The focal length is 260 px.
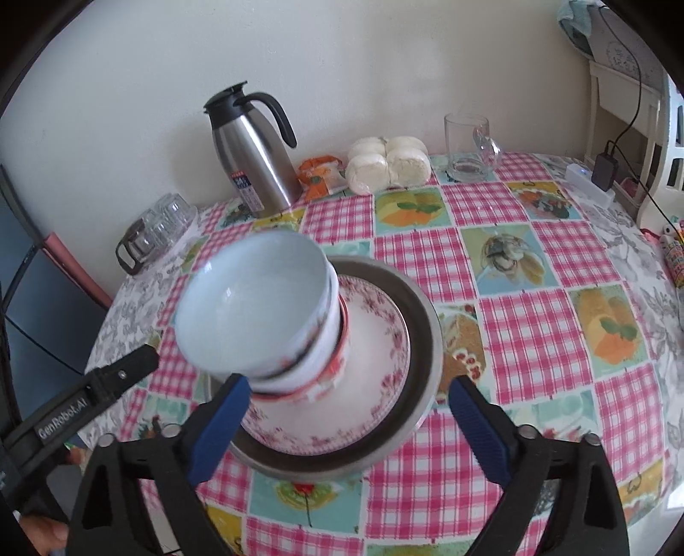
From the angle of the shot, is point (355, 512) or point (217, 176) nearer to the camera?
point (355, 512)

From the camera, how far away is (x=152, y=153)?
1.658 feet

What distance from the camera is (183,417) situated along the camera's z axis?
0.931 ft

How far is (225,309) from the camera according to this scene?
18.3cm

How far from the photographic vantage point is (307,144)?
52.7 cm

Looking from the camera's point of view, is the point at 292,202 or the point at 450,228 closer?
the point at 450,228

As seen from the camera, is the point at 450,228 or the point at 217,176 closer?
the point at 450,228

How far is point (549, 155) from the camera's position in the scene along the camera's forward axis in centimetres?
40.2

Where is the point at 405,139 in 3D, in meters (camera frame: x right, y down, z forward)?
(0.106, -0.293, 0.402)

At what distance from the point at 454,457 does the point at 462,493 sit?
37 millimetres

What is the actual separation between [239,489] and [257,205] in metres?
0.476

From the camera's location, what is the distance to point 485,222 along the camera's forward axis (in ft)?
1.095

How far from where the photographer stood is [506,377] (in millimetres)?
217

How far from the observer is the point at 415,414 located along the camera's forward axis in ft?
0.559

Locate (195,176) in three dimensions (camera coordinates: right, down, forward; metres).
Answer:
(-0.425, -0.351, 0.589)

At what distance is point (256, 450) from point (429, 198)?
16.34 inches

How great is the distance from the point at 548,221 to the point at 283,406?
43.9 centimetres

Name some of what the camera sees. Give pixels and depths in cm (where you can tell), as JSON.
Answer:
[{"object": "steel thermos jug", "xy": [257, 163], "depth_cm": 41.0}, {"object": "orange packet", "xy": [321, 173], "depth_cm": 45.3}, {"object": "glass mug", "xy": [468, 148]}, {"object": "metal plate", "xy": [423, 342], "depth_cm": 20.7}]
